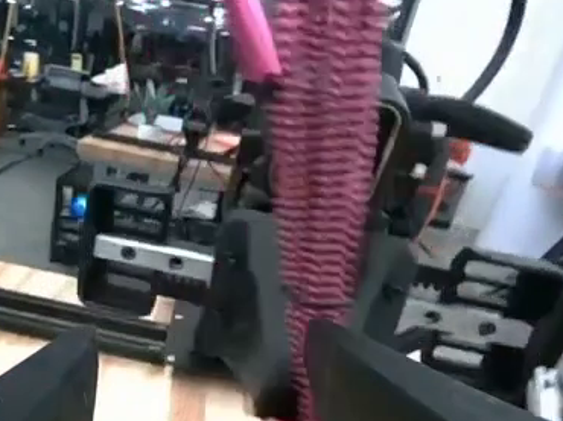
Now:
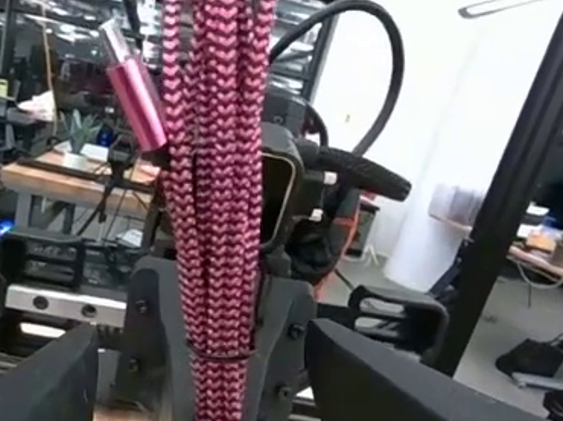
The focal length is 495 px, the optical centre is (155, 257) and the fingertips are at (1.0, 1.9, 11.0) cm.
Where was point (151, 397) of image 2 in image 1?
[237, 352]
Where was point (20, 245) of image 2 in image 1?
[109, 195]
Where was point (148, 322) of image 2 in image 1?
[237, 274]
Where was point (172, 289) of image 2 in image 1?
[265, 240]
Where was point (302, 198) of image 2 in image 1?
[405, 150]
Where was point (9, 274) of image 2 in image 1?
[99, 223]
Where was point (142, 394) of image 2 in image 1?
[227, 349]
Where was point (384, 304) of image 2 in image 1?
[493, 269]
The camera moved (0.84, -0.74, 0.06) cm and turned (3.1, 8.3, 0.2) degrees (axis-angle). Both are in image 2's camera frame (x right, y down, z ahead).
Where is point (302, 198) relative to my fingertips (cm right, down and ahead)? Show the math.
In image 1: (405, 150)
Lens distortion: small, but the shift is too small to rely on once the turn is undone
Depth: about 20.6 cm
Right of the camera = (x - centre x) * depth / focal length = (302 - 155) * 20.6 / 495 = 6.1 cm
Down from the camera = (y - centre y) * depth / focal length = (198 - 257) * 20.6 / 495 = -2.5 cm
Offset = (right, down, depth) - fingertips = (6.1, -2.5, 20.6) - (1.0, 1.9, 11.0) = (5.1, -4.4, 9.6) cm
Between the fingers? no
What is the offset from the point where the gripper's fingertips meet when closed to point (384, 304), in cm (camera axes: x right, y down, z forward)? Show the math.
In image 1: (493, 269)
Lens distortion: small, but the shift is too small to rely on once the turn is undone
Depth: about 20.9 cm
Right of the camera = (x - centre x) * depth / focal length = (384 - 155) * 20.9 / 495 = 9.7 cm
Down from the camera = (y - centre y) * depth / focal length = (304 - 257) * 20.9 / 495 = 2.0 cm
Offset = (right, down, depth) - fingertips = (9.7, 2.0, 20.9) - (1.0, 1.9, 11.0) = (8.7, 0.1, 9.9) cm
Between the fingers? no
